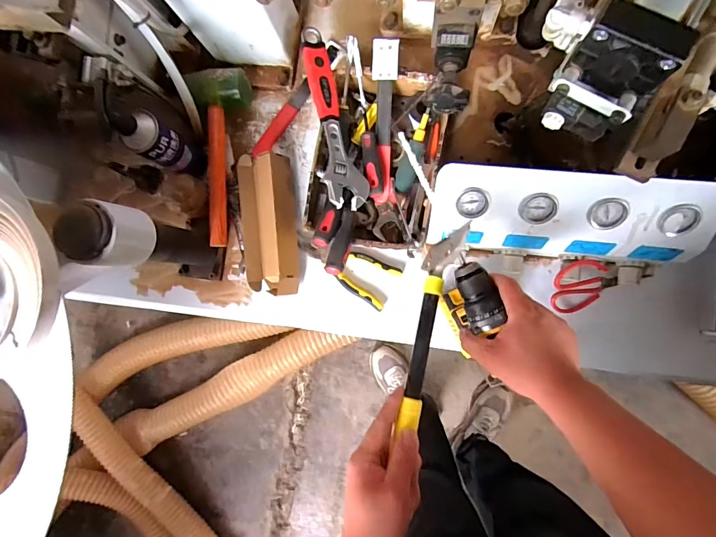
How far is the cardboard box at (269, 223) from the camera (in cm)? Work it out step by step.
Edges: (263, 154), (277, 295)
True size across the view ≈ 25.2 cm
Apparent size = √((277 − 263)² + (295 − 154)²) = 142 px
Focal length ≈ 400 px
Depth = focal length × true size ÷ apparent size = 400 × 25.2 ÷ 142 = 71.0 cm
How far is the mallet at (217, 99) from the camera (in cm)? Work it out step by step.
Edges: (198, 71), (225, 247)
True size across the view ≈ 31.4 cm
Apparent size = √((225 − 198)² + (247 − 71)²) = 178 px
Depth = focal length × true size ÷ apparent size = 400 × 31.4 ÷ 178 = 70.6 cm
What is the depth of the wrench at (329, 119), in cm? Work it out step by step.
Edges: (303, 32), (357, 208)
True size across the view ≈ 29.7 cm
Apparent size = √((357 − 303)² + (208 − 32)²) = 184 px
Depth = focal length × true size ÷ apparent size = 400 × 29.7 ÷ 184 = 64.6 cm
